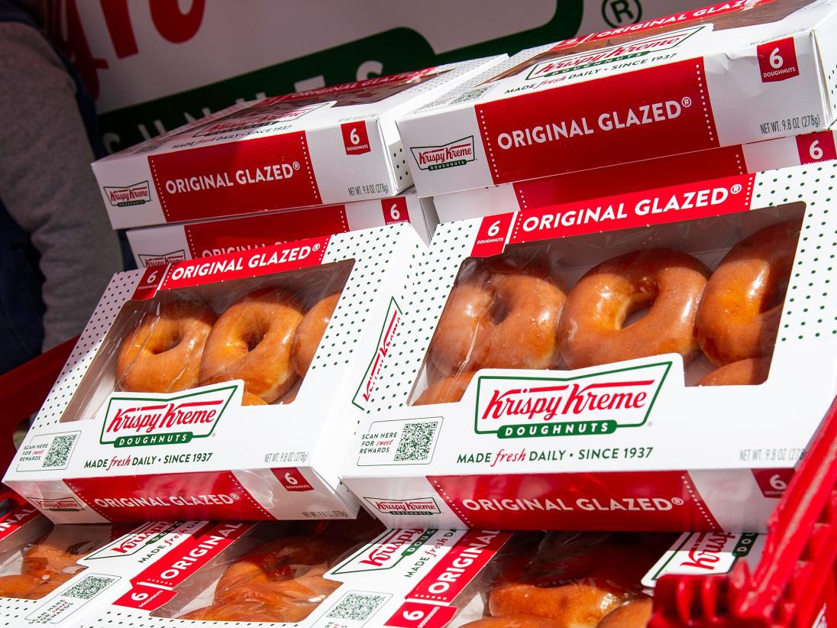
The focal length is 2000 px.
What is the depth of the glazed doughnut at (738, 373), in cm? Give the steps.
Edge pixels: (698, 382), (766, 377)
Actual size ≈ 3.7 cm
Size in pixels = √((766 - 698)² + (382 - 377)²) = 68 px
Distance from the camera = focal length · actual size / size in pixels = 2000 · 3.7 / 68 = 108.8 cm
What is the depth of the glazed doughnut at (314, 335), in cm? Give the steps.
Edge pixels: (337, 292), (299, 377)
Actual size ≈ 5.8 cm
Size in pixels = √((337 - 299)² + (377 - 292)²) = 93 px
Distance from the camera = focal length · actual size / size in pixels = 2000 · 5.8 / 93 = 124.7 cm
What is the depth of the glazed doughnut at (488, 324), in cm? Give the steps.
Edge pixels: (439, 320), (558, 320)
Actual size ≈ 7.2 cm
Size in pixels = 558 - 439 = 119 px
Distance from the camera = focal length · actual size / size in pixels = 2000 · 7.2 / 119 = 121.0 cm
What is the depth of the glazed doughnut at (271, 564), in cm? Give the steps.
Edge pixels: (216, 584), (324, 552)
Actual size ≈ 6.8 cm
Size in pixels = √((324 - 216)² + (584 - 552)²) = 113 px
Distance from the camera = focal length · actual size / size in pixels = 2000 · 6.8 / 113 = 120.4 cm
